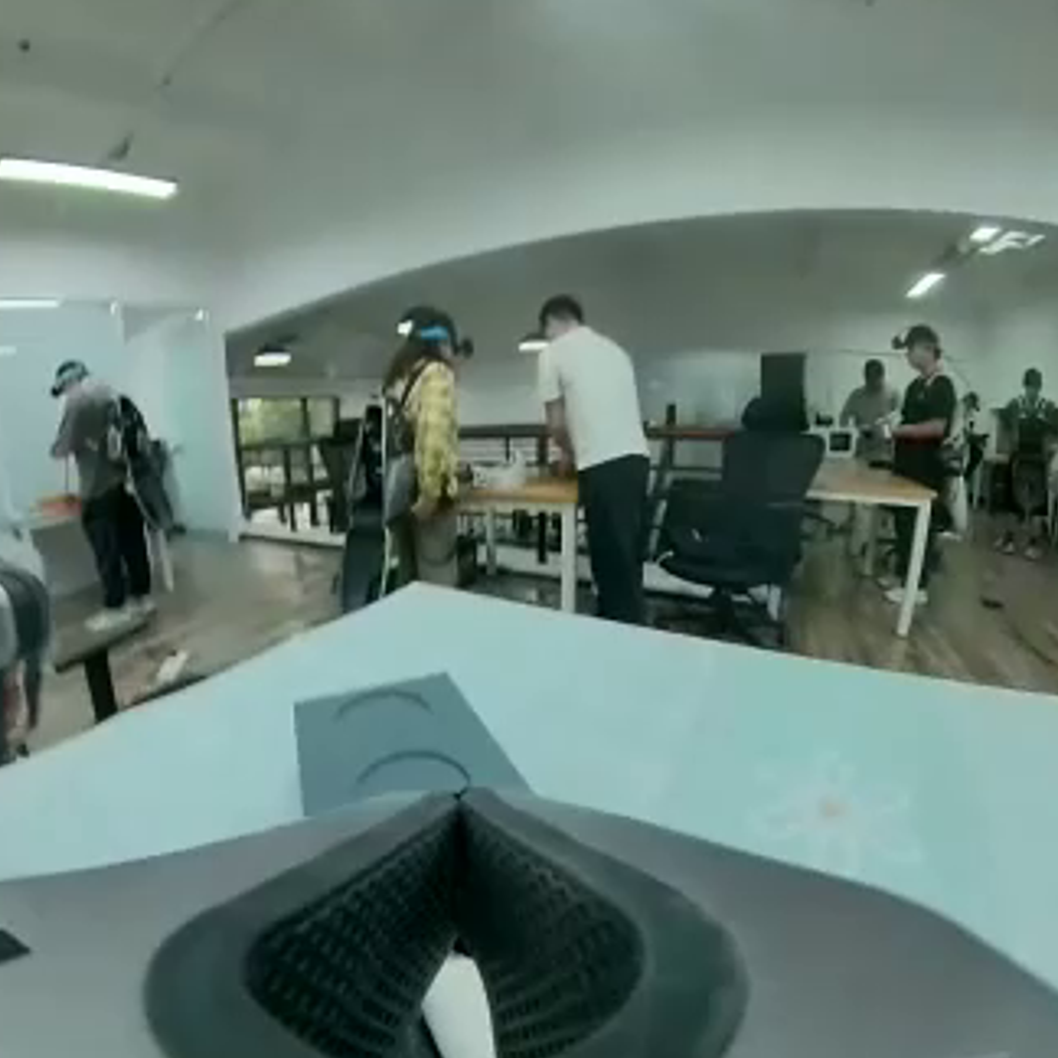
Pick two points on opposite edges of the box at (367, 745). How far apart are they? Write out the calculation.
True size ≈ 15.6 cm
Edge pixels: (298, 754), (489, 730)
Size in the image = sqrt((489 - 298)^2 + (754 - 730)^2) = 193 px
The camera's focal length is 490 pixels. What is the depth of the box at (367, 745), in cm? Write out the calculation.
Distance = focal length * true size / size in the image = 490 * 15.6 / 193 = 39.6 cm
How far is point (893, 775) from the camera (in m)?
0.35
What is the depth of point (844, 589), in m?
2.71
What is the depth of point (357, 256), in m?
3.47
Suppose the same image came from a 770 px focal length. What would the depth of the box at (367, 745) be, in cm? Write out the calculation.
Distance = focal length * true size / size in the image = 770 * 15.6 / 193 = 62.2 cm
